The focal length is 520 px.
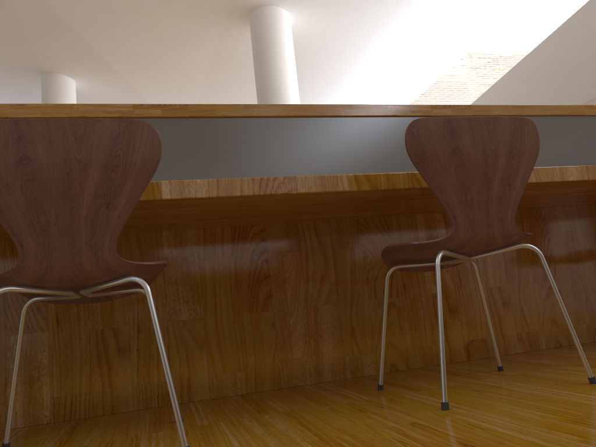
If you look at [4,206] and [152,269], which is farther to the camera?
[152,269]

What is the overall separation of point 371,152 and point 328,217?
378mm

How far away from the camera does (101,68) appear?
6.58 metres

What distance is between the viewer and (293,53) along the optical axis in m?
5.23

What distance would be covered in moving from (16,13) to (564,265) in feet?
19.0

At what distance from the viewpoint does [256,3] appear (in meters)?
5.13

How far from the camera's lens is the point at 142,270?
1111mm

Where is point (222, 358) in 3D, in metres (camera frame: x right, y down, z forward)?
(-0.25, 0.44, 1.69)

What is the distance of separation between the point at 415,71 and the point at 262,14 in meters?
2.02

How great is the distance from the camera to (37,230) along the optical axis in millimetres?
1026

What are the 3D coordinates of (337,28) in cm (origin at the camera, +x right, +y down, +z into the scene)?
(42, -210, 556)

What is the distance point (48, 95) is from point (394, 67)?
449 cm

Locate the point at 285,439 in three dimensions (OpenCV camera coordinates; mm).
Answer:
(-25, 433, 1034)

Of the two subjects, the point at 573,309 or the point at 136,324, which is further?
the point at 573,309

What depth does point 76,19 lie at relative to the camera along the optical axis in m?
5.48

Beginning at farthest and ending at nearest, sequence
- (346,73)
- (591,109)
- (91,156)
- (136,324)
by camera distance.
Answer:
(346,73) → (591,109) → (136,324) → (91,156)

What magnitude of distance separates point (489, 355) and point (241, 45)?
16.2ft

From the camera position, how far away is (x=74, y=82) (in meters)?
7.04

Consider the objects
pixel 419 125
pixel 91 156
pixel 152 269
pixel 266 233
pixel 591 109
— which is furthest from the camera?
pixel 591 109

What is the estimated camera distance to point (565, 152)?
89.0 inches

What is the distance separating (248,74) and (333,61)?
1127 millimetres

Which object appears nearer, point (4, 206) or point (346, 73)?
point (4, 206)

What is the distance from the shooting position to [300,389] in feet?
5.44
